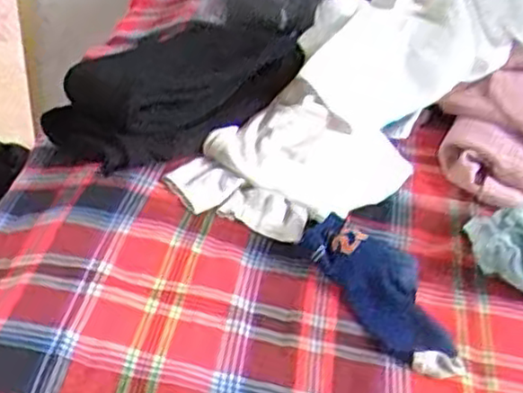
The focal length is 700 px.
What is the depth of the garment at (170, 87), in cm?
85.1
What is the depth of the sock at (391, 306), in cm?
65.9
